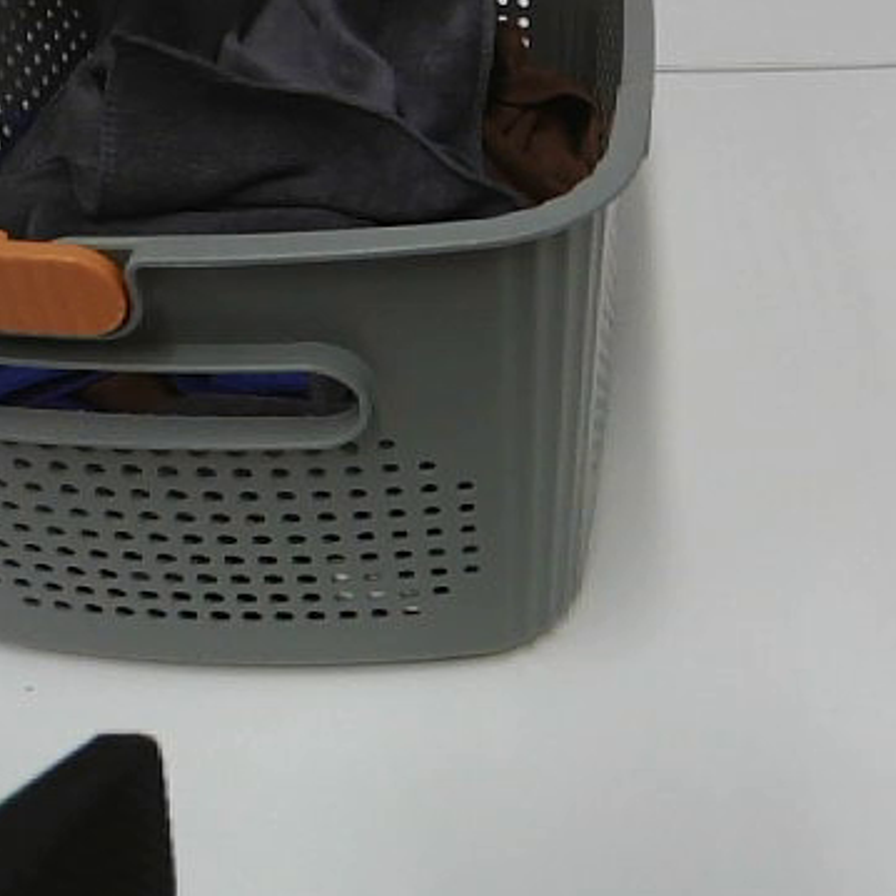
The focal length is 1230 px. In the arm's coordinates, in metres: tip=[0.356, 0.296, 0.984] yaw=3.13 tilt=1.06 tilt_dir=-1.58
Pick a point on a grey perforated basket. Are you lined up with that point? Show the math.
Grey perforated basket: at (278, 487)
Where the gripper would land if lowered vertically: below the picture
Error right in the picture ≈ -0.080 m
Error up in the picture ≈ 0.173 m
Picture right, in the arm's axes = (cos(yaw), sin(yaw)) = (cos(3.13), sin(3.13)) = (-1.000, 0.012)
Picture up, in the arm's axes = (-sin(yaw), cos(yaw)) = (-0.012, -1.000)
Move = error right × picture right + error up × picture up = -0.080 × (-1.000, 0.012) + 0.173 × (-0.012, -1.000) = (0.078, -0.174) m
Target = tip + move = (0.356, 0.296) + (0.078, -0.174) = (0.434, 0.122) m
Length of the move = √(0.078² + (-0.174)²) = 0.191 m
Lined up (within 0.02 m)? 0.191 ≥ 0.02, so no
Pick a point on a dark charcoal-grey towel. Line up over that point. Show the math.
Dark charcoal-grey towel: at (255, 98)
Where the gripper would land if lowered vertically: below the picture
Error right in the picture ≈ -0.110 m
Error up in the picture ≈ 0.342 m
Picture right, in the arm's axes = (cos(yaw), sin(yaw)) = (cos(3.13), sin(3.13)) = (-1.000, 0.012)
Picture up, in the arm's axes = (-sin(yaw), cos(yaw)) = (-0.012, -1.000)
Move = error right × picture right + error up × picture up = -0.110 × (-1.000, 0.012) + 0.342 × (-0.012, -1.000) = (0.106, -0.343) m
Target = tip + move = (0.356, 0.296) + (0.106, -0.343) = (0.462, -0.047) m
Length of the move = √(0.106² + (-0.343)²) = 0.359 m
Lined up already (within 0.02 m)? 0.359 ≥ 0.02, so no
